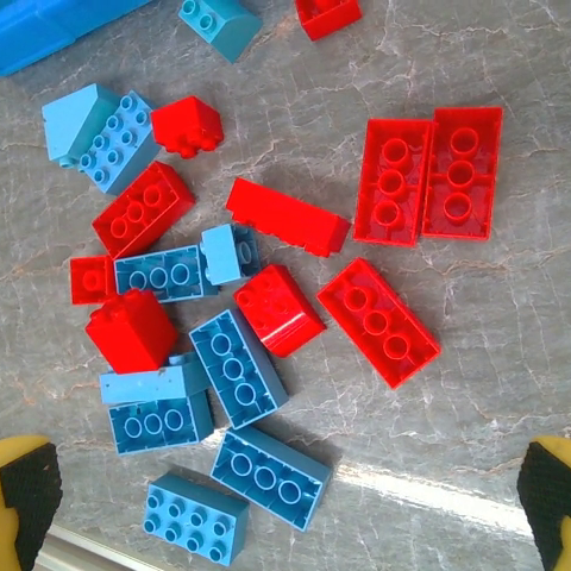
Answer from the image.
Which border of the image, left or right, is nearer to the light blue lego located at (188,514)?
left
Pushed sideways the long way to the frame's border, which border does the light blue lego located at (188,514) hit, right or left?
right
